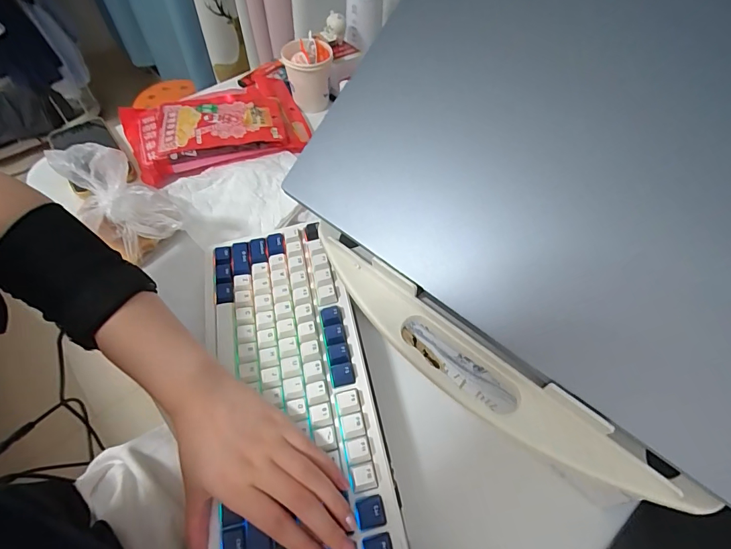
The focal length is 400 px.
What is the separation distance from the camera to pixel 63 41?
137.1 centimetres

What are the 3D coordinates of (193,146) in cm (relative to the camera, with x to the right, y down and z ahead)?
(-21.7, -16.1, 50.4)

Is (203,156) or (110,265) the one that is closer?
(110,265)

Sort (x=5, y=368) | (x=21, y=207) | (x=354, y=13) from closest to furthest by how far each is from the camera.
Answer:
(x=21, y=207) → (x=5, y=368) → (x=354, y=13)

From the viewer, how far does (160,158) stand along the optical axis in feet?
1.626

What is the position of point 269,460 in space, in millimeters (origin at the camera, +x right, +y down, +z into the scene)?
(-67, 131, 281)

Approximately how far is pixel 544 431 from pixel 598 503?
17.2 cm

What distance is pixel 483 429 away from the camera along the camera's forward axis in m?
0.355

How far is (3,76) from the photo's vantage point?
1.307 metres

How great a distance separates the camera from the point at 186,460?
0.951 ft

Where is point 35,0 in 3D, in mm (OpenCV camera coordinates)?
(-1057, -879, 1281)

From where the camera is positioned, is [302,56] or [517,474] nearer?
[517,474]

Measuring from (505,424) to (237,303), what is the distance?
27.0 cm

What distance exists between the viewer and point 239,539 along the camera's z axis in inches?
11.19

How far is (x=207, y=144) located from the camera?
507 millimetres

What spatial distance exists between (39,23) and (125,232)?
1406 millimetres

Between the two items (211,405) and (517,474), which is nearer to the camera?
(211,405)

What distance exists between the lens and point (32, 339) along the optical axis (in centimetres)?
45.5

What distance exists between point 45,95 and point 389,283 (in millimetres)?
1703

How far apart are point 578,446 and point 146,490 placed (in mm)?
488

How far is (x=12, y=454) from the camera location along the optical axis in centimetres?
47.4

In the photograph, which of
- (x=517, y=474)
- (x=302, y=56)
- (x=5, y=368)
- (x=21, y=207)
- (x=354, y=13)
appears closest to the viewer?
(x=21, y=207)

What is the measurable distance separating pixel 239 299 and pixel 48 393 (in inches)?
12.06
